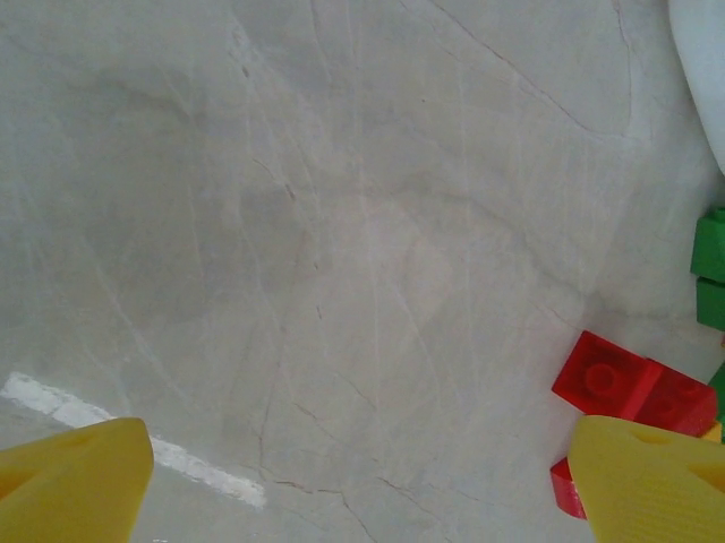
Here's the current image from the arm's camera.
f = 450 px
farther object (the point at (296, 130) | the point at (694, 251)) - the point at (694, 251)
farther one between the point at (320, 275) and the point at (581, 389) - the point at (581, 389)
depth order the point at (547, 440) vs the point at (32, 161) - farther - the point at (547, 440)
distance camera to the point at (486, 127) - 0.145 m
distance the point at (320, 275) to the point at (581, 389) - 0.131 m
